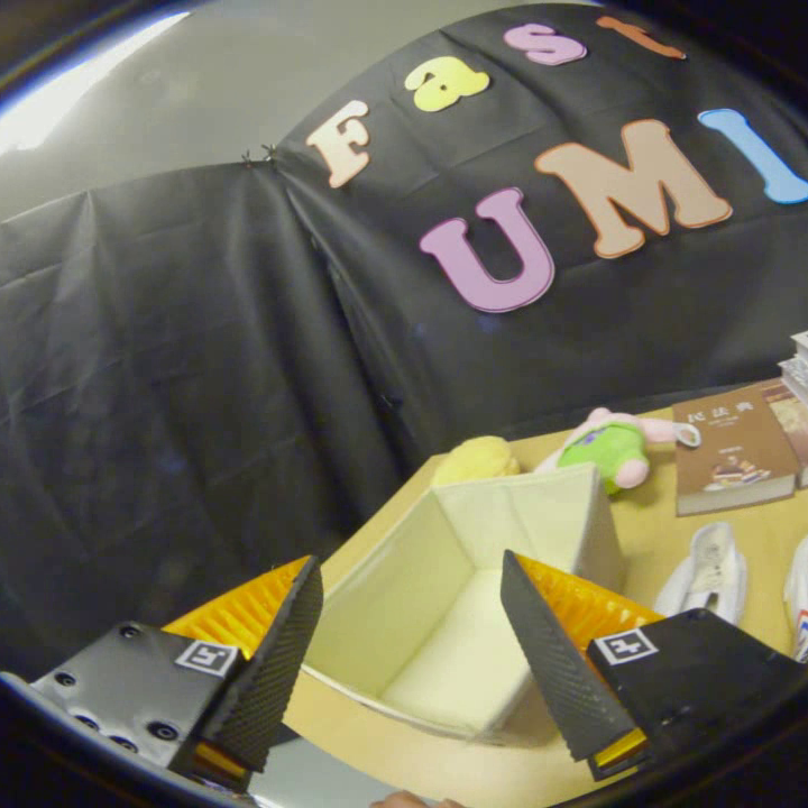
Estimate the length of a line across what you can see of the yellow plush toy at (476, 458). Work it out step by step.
Physical size ~ 13.2 cm
Opposite edges: (438, 464), (513, 453)
Apparent size = sqrt((513 - 438)**2 + (464 - 453)**2) = 76 px
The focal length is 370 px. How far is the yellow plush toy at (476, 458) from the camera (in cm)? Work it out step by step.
Depth = focal length * physical size / apparent size = 370 * 13.2 / 76 = 64.3 cm
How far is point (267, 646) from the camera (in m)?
0.073
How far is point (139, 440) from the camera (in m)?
0.641
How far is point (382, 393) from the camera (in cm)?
114.6
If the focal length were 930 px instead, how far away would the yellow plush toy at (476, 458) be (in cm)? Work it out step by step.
Depth = focal length * physical size / apparent size = 930 * 13.2 / 76 = 161.5 cm
